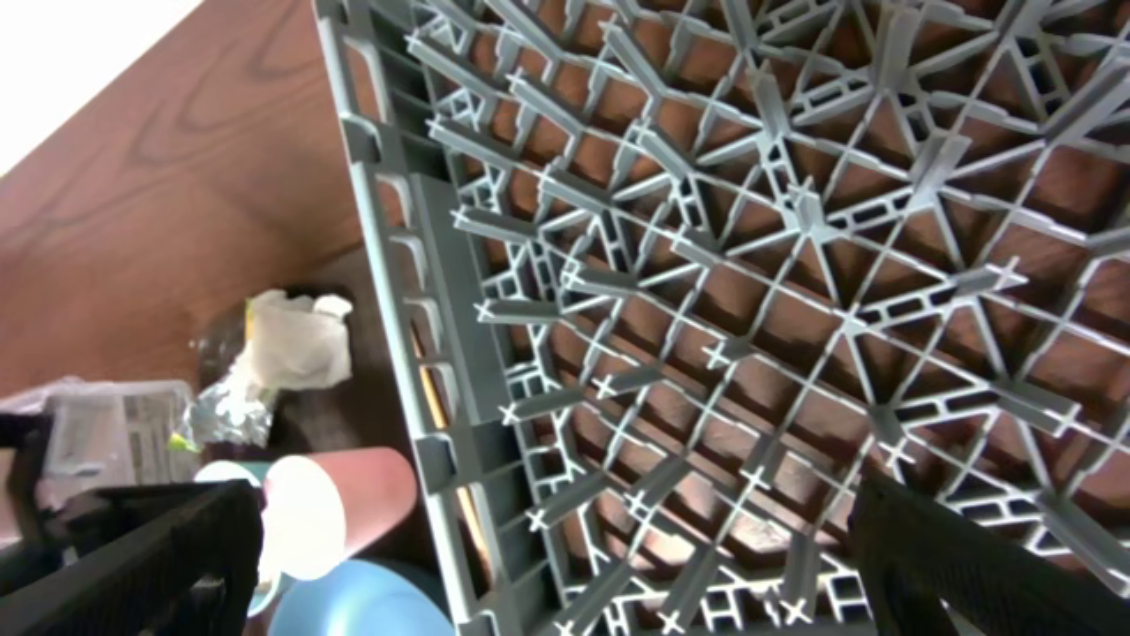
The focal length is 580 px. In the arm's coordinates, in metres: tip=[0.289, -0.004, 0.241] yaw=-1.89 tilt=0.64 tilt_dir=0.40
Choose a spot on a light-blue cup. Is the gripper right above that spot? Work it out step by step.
Light-blue cup: at (362, 599)
Going straight down, the gripper lands at: (756, 394)
Error right in the picture: about -0.283 m
Error up in the picture: about -0.170 m
Picture right, in the arm's axes = (cos(yaw), sin(yaw)) = (cos(-1.89), sin(-1.89)) = (-0.314, -0.949)
Picture up, in the arm's axes = (-sin(yaw), cos(yaw)) = (0.949, -0.314)
Move = error right * picture right + error up * picture up = -0.283 * (-0.314, -0.949) + (-0.170) * (0.949, -0.314) = (-0.072, 0.322) m
Goal = tip + move = (0.289, -0.004) + (-0.072, 0.322) = (0.217, 0.318) m
Length of the move = sqrt((-0.072)^2 + 0.322^2) = 0.330 m
Lined up (within 0.02 m)? 0.330 >= 0.02, so no
